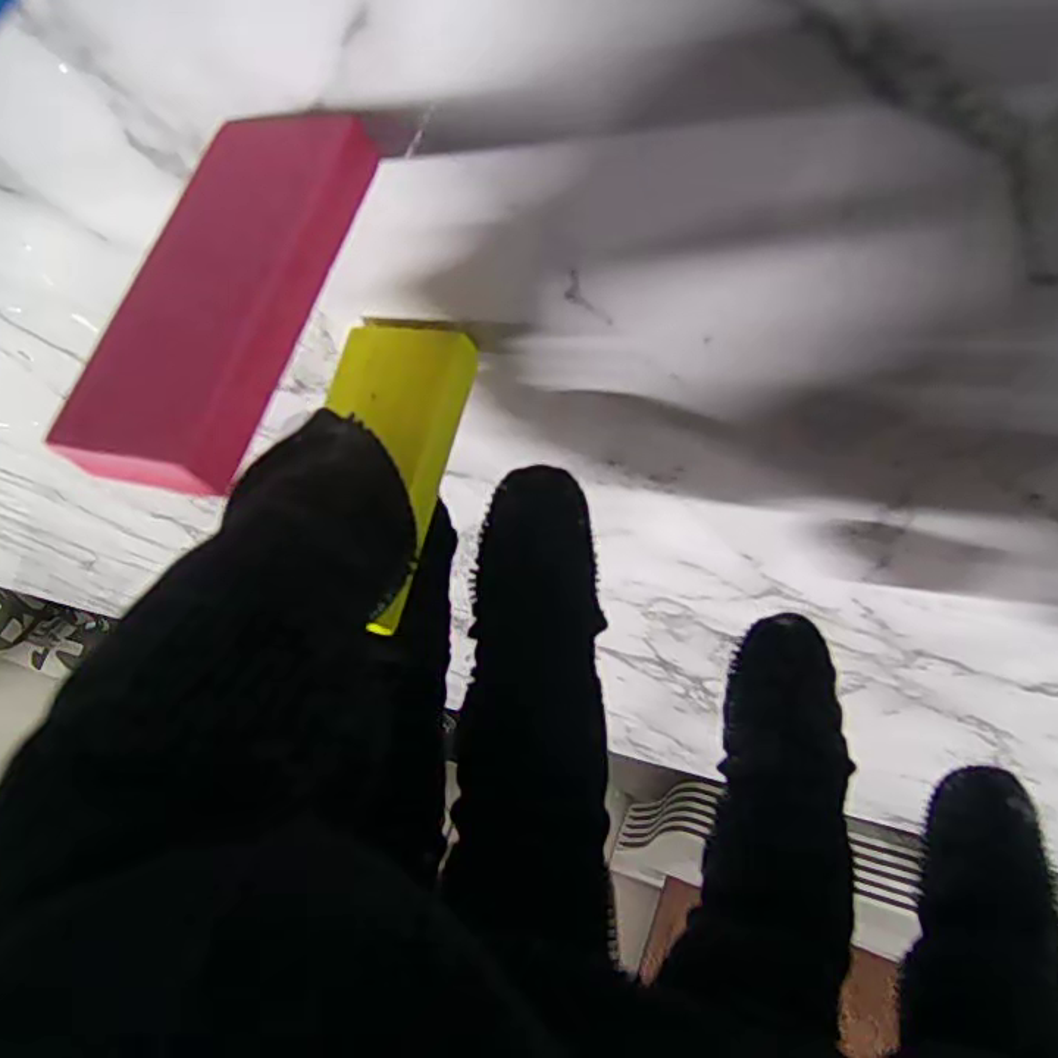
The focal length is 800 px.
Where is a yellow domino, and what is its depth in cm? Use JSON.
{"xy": [407, 362], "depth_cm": 11.2}
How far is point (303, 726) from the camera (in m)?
0.066
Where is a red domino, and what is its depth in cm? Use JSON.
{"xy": [172, 391], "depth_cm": 7.5}
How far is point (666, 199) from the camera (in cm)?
8.2
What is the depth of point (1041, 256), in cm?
7.4
